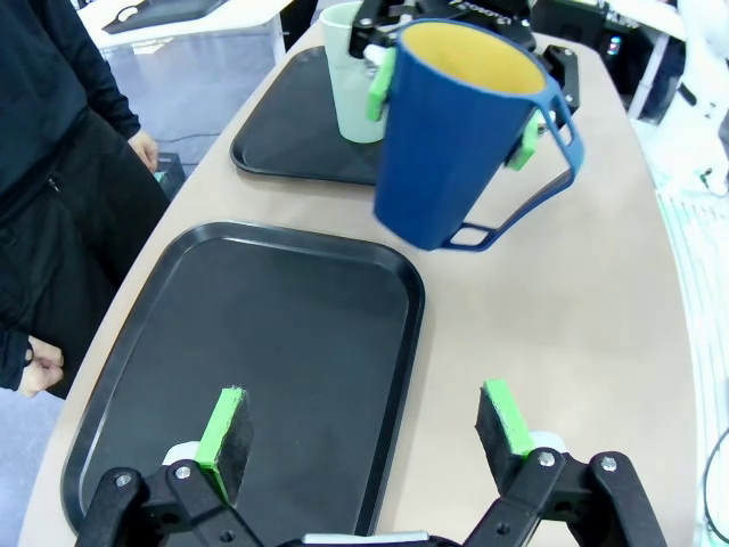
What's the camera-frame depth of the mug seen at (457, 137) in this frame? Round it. 17 centimeters
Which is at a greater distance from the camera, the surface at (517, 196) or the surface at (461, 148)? the surface at (517, 196)
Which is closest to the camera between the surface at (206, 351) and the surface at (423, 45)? the surface at (423, 45)
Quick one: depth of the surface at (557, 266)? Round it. 39 centimeters
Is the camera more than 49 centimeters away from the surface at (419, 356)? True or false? false
